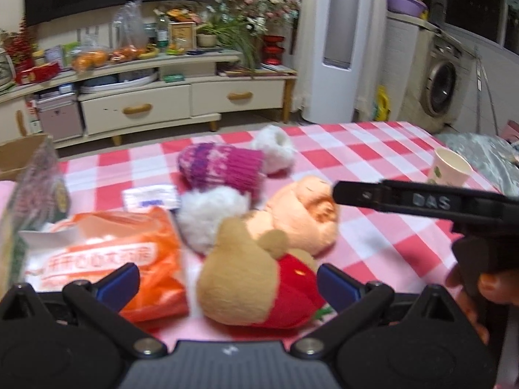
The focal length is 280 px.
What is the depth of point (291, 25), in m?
1.319
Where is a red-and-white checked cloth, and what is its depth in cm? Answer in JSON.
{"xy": [406, 253], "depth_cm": 25.3}
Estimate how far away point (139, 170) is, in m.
0.360
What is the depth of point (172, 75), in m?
1.171
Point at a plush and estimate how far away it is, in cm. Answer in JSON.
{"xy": [250, 283], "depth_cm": 16.2}
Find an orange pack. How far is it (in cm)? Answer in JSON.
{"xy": [118, 238], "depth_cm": 17.3}
